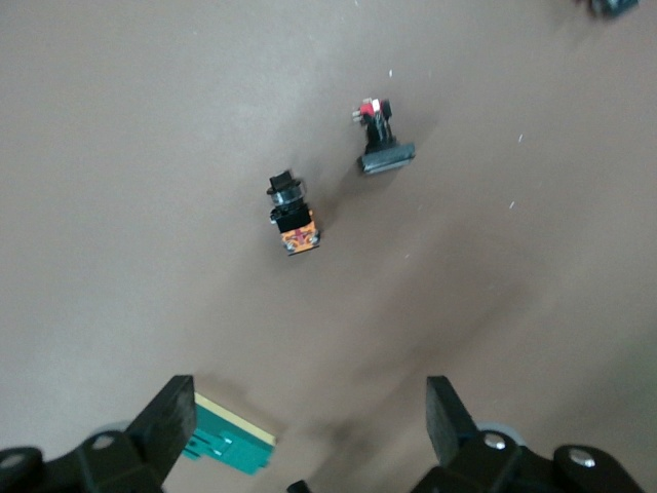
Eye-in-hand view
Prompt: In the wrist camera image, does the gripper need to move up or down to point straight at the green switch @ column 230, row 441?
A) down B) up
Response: A) down

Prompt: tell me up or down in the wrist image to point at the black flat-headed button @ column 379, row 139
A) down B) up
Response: B) up

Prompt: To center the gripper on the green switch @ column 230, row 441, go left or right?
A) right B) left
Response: B) left

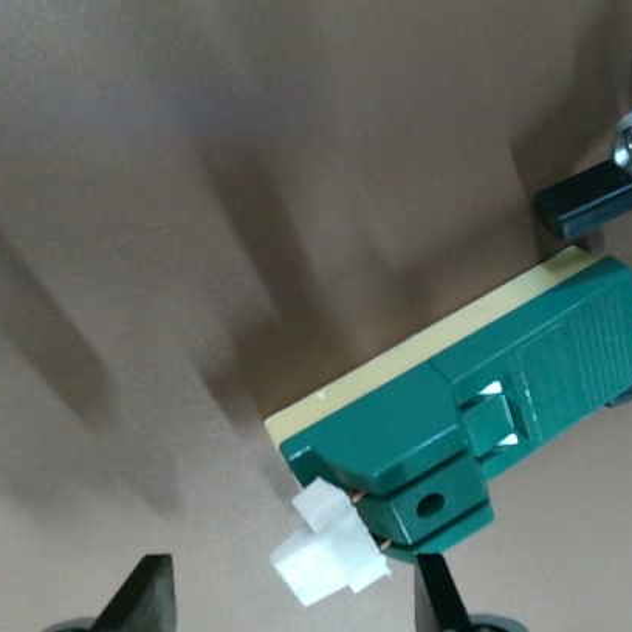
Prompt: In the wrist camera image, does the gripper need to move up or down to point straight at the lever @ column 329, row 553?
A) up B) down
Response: A) up

